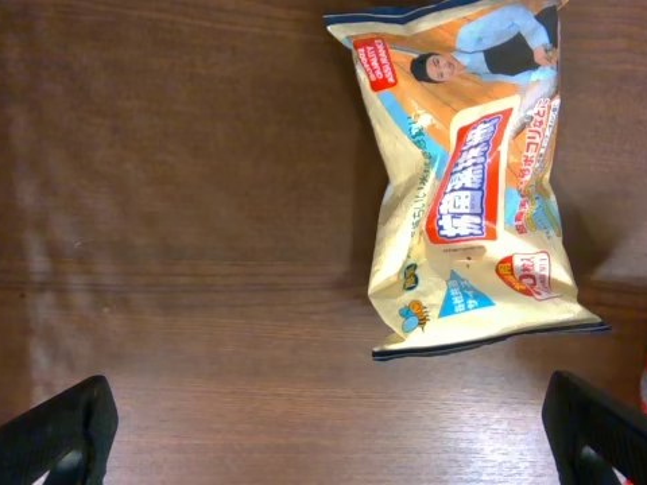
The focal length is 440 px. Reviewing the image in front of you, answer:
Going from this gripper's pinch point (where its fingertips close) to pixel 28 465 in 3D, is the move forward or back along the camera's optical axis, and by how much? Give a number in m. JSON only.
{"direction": "back", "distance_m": 0.025}

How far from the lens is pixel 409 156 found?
0.773 feet

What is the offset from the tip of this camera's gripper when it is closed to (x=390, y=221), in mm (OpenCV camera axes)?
(38, -46, 161)

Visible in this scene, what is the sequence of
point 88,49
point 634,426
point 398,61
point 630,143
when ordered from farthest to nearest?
1. point 630,143
2. point 88,49
3. point 398,61
4. point 634,426

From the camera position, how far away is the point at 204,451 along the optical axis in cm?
31.1

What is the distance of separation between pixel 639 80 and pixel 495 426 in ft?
0.830

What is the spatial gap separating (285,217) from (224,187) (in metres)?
0.042

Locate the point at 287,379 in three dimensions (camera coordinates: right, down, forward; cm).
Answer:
(-2.5, 9.4, 30.2)

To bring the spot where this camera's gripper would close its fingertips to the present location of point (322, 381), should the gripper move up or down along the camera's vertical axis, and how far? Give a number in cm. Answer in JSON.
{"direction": "down", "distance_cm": 6.3}

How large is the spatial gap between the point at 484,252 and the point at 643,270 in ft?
0.430

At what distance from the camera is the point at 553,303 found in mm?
249

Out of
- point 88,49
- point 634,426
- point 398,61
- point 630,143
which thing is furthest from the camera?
point 630,143

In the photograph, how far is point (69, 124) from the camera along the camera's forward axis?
0.262 m

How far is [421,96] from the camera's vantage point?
0.218 meters

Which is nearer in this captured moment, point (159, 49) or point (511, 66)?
point (511, 66)

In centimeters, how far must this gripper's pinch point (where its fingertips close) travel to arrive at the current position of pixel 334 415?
23.2

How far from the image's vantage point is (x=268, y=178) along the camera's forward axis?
0.273 metres

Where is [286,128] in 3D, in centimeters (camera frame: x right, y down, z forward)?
(-2.2, -6.9, 26.7)

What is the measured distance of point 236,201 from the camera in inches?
10.84

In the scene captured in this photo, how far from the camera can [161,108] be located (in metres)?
0.262

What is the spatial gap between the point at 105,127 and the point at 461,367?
0.917 feet

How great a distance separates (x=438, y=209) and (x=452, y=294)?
0.049m

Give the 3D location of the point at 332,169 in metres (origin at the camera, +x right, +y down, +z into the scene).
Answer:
(0.006, -0.046, 0.274)

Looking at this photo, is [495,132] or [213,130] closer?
[495,132]

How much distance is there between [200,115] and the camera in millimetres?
264

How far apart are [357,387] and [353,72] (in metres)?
0.208
